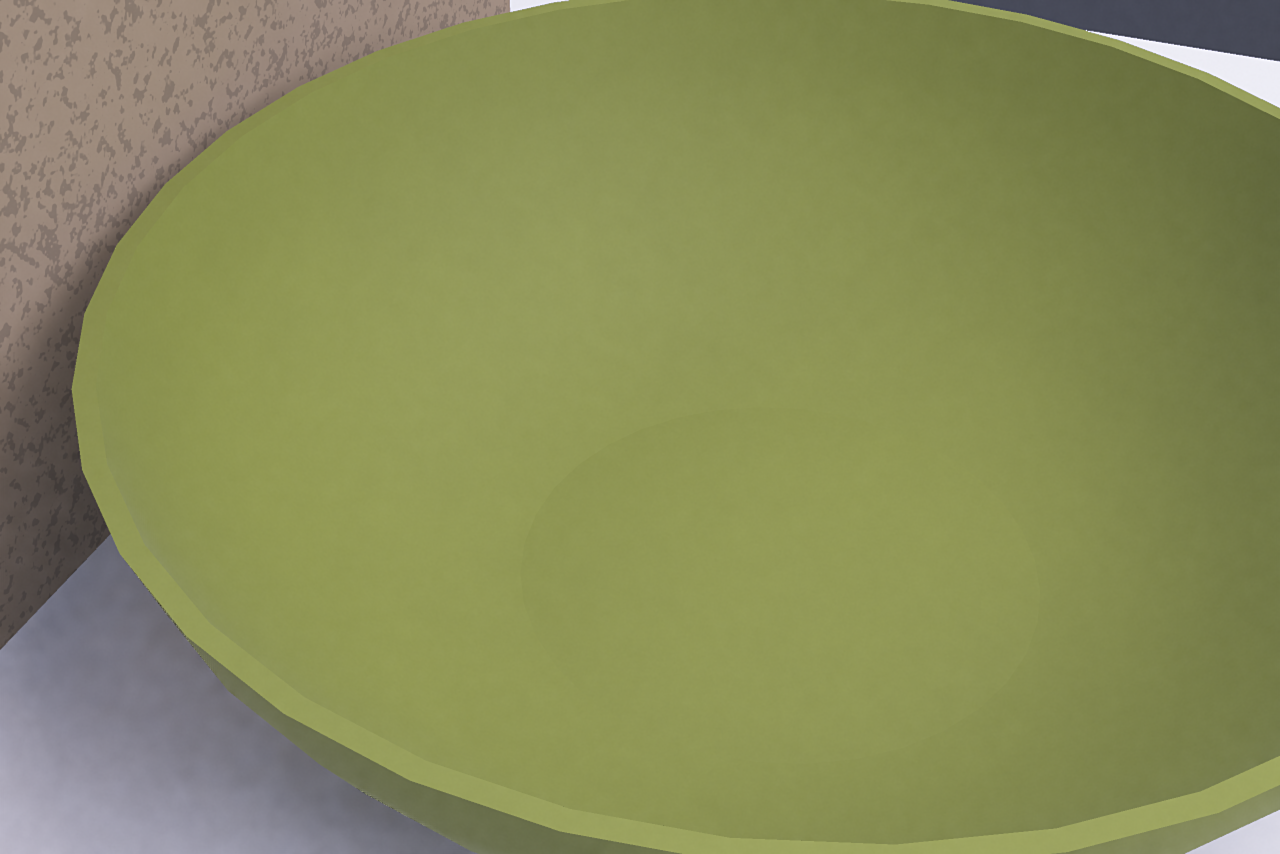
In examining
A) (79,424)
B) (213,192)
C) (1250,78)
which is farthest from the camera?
(1250,78)

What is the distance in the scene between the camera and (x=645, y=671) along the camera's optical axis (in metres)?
0.275

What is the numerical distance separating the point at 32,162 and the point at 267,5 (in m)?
0.060

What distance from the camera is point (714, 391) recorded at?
12.81 inches

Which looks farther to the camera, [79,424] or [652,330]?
[652,330]

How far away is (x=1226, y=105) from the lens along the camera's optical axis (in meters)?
0.307

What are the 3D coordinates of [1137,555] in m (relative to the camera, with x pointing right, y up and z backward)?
(0.076, -0.020, -0.291)

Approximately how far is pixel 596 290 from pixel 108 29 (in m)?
0.097

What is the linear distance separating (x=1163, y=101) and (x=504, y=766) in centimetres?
15.6

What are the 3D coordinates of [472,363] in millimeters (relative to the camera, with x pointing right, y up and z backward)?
(-28, 11, -318)

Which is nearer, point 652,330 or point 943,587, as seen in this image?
point 943,587

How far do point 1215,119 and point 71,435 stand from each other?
18.6 cm

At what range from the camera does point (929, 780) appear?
258 mm

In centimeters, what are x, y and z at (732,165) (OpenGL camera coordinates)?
(1.6, 4.6, -34.0)

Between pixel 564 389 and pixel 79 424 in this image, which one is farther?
pixel 564 389

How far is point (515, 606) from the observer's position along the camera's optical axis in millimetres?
285

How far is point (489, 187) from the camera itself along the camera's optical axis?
0.328m

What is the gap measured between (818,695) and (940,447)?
0.198 feet

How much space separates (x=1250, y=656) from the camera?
0.854 ft

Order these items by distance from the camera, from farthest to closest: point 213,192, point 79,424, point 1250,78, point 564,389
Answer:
point 1250,78 > point 564,389 > point 213,192 > point 79,424

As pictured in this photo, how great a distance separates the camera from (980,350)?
0.326 m

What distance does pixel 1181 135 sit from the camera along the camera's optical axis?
314 mm

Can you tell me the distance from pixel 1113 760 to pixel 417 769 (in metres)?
0.104
